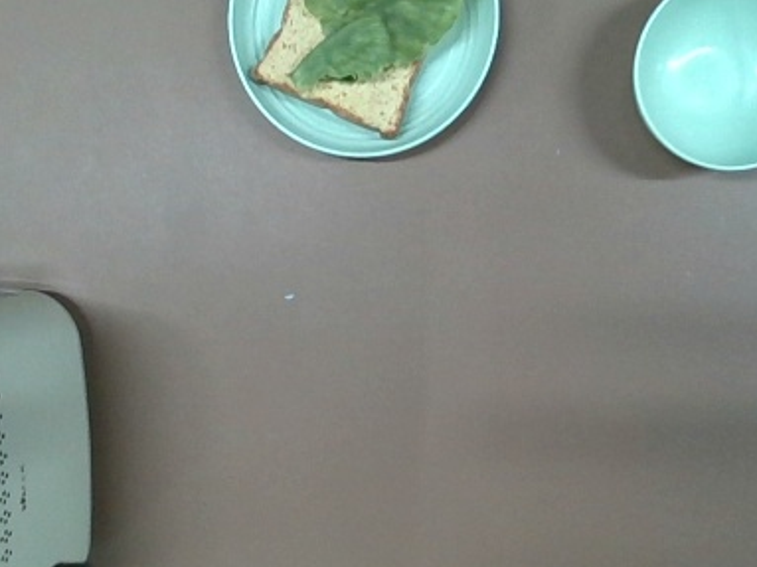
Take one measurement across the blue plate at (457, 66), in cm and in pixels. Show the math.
Physical size: about 20.1 cm
Opposite edges: (228, 17), (499, 17)
Apparent size = 499 - 228 = 271 px
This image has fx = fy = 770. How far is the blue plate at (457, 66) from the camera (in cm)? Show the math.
Distance = focal length * physical size / apparent size = 770 * 20.1 / 271 = 57.1 cm
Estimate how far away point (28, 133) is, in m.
0.611
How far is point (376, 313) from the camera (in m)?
0.604
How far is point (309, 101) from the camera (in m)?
0.577
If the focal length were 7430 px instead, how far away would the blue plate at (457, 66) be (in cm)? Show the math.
Distance = focal length * physical size / apparent size = 7430 * 20.1 / 271 = 551.1 cm
